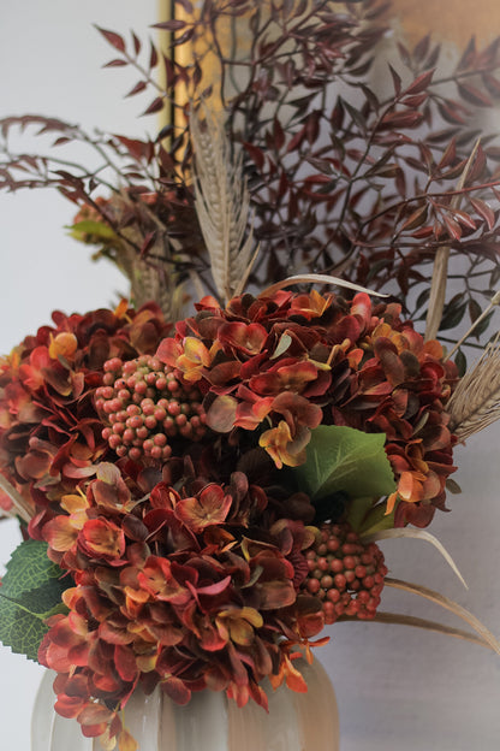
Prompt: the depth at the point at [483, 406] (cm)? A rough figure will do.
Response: 57

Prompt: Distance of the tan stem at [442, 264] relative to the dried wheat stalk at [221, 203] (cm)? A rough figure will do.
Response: 14

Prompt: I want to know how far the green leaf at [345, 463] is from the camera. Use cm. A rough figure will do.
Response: 54

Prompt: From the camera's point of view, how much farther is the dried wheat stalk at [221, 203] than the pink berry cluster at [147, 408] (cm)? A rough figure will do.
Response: 9

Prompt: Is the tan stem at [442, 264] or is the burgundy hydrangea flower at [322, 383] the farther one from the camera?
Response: tan stem

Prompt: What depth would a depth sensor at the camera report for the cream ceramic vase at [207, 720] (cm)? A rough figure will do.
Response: 55

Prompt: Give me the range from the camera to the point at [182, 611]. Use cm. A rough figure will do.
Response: 50

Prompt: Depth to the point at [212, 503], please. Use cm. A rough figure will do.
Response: 52

